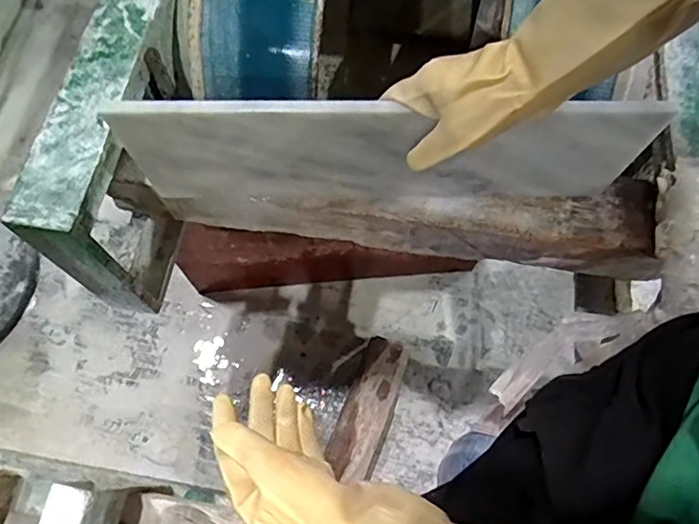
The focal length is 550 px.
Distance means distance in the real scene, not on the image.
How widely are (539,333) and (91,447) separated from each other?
0.945 metres

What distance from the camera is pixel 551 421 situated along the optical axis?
0.378m

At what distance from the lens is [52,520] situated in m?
0.604

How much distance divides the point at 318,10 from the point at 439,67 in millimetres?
198

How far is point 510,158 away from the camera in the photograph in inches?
19.13

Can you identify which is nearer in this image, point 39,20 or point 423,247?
point 423,247

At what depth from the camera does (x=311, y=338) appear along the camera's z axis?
3.802 ft

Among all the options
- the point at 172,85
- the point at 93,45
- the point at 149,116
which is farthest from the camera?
the point at 172,85

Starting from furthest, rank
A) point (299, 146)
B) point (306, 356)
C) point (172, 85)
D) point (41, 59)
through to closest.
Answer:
point (41, 59)
point (306, 356)
point (172, 85)
point (299, 146)

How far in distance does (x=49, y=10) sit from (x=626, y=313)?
1513 millimetres

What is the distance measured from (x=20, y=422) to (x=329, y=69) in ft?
2.993

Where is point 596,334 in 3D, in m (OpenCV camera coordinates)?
(0.270, 0.079, 0.595)

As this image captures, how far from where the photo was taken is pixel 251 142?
462mm

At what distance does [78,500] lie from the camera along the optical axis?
1.996ft

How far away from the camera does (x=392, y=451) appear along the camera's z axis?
42.55 inches

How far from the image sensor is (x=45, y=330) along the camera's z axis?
3.782ft

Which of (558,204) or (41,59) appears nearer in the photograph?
(558,204)

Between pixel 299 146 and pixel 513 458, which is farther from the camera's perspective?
pixel 299 146

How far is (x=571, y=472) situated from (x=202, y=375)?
914 millimetres

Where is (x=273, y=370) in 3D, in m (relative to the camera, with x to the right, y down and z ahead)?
(-0.159, 0.226, 1.145)

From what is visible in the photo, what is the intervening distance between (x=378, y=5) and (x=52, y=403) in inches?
45.09

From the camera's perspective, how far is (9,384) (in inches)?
43.52

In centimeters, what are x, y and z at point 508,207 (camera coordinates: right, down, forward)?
(16.3, -5.6, 56.0)
